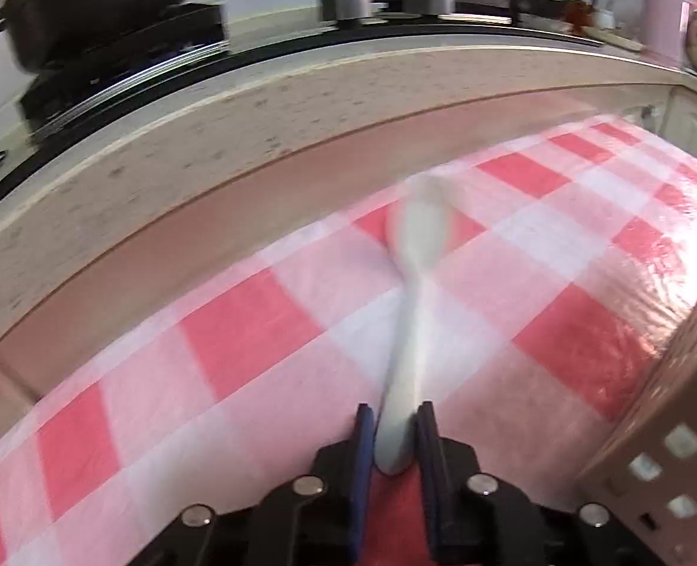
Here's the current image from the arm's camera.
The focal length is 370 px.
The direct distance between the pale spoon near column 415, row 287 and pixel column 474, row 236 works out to 5.3 cm.
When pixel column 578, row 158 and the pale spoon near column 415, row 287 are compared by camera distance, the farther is pixel column 578, row 158.
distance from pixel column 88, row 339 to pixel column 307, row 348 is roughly 12.2 cm
